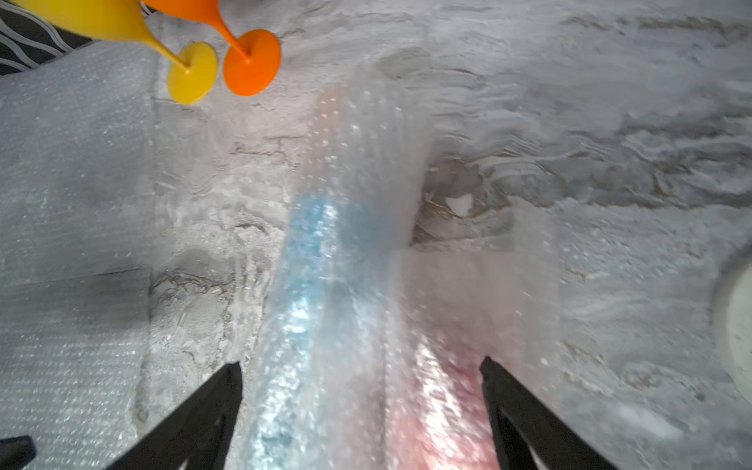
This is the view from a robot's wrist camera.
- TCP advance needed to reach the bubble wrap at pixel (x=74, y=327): 16.4 centimeters
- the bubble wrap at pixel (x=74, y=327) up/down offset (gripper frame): 14.3 centimeters down
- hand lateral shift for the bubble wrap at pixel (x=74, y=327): 34.7 centimeters left
